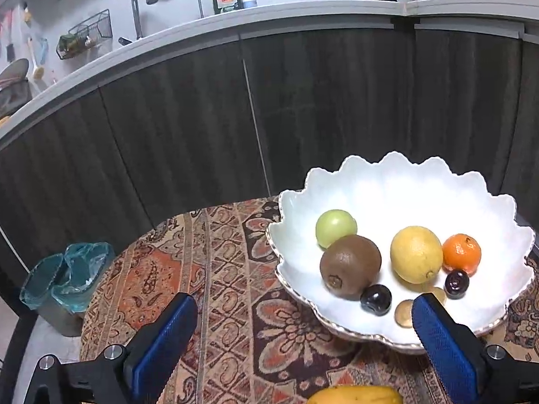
Suppose the robot wants the yellow lemon to leave its view as fast as possible. Should it rotate the camera right or left? Left
When adding a border on one side to centre the yellow lemon, which side is left without a border, left or right? Left
